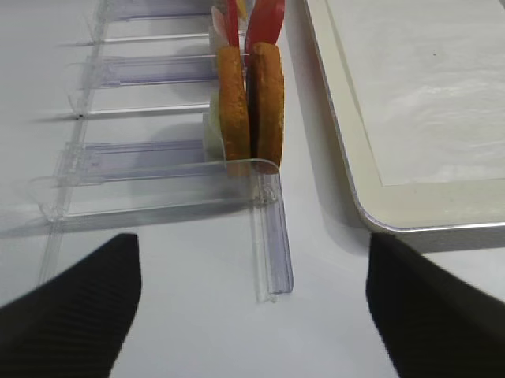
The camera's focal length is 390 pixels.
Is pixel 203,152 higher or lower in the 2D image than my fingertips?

higher

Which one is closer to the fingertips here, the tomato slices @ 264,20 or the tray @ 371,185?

the tray

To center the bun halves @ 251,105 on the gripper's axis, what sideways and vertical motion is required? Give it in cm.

0.1 cm left, then 1.4 cm up

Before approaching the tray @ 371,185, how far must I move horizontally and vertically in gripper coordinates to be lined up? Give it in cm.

9.9 cm right, then 5.8 cm down

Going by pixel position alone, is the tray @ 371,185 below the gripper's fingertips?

no

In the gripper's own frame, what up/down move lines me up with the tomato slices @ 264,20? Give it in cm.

6.9 cm up

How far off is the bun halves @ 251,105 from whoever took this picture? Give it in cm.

about 26.9 cm

